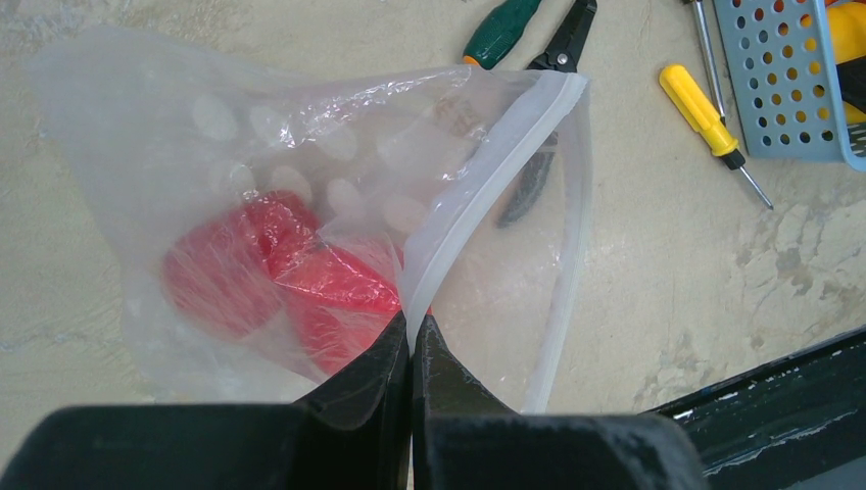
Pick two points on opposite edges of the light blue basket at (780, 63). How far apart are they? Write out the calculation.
True size ~ 6.5 cm
Edge pixels: (735, 97), (836, 75)
Apparent size = sqrt((836 - 735)**2 + (97 - 75)**2) = 103 px
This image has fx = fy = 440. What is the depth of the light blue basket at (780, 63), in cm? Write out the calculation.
Distance from the camera = focal length * true size / apparent size = 440 * 6.5 / 103 = 27.8 cm
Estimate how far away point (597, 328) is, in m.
0.36
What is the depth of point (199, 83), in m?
0.29
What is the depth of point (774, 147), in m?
0.31
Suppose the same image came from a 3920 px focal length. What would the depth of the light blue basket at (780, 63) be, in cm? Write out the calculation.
Distance from the camera = focal length * true size / apparent size = 3920 * 6.5 / 103 = 247.4 cm
